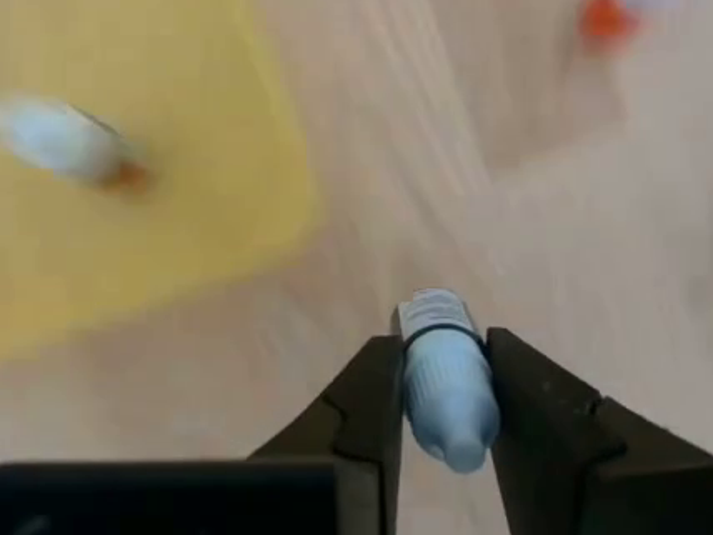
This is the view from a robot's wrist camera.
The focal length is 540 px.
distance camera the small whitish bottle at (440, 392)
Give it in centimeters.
The small whitish bottle at (440, 392) sits 8.5 cm from the camera.
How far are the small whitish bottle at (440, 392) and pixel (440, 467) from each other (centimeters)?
The distance of the small whitish bottle at (440, 392) from pixel (440, 467) is about 9.3 cm.
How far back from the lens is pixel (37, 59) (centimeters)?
Pixel (37, 59) has a depth from the camera of 17.9 cm.
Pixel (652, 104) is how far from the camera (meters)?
The distance between the lens and pixel (652, 104) is 0.162 m.
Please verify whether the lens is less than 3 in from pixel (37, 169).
No
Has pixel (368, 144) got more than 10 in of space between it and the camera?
No
